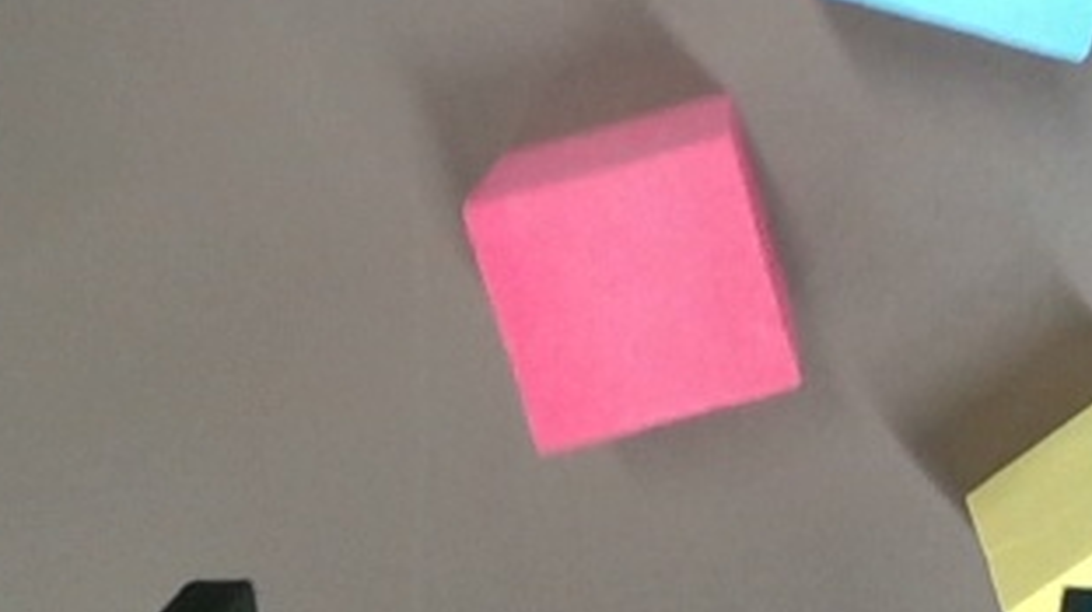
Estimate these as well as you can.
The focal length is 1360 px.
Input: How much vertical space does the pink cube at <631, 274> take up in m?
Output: 0.060
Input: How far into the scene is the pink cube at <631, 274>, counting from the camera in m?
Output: 0.297
